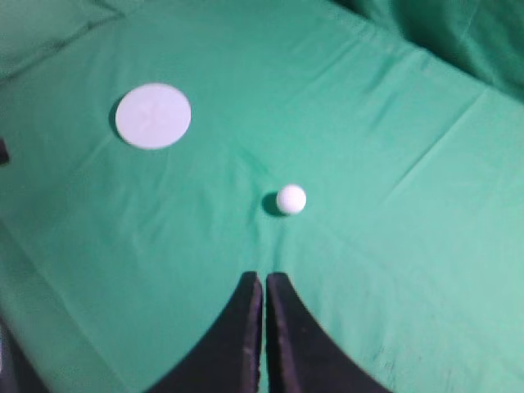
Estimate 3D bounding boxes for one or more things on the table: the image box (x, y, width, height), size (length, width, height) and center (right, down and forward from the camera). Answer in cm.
1. white ball: [276, 184, 30, 31]; [4.0, 3.6, 3.6]; [4.1, 0.8, 56.1] cm

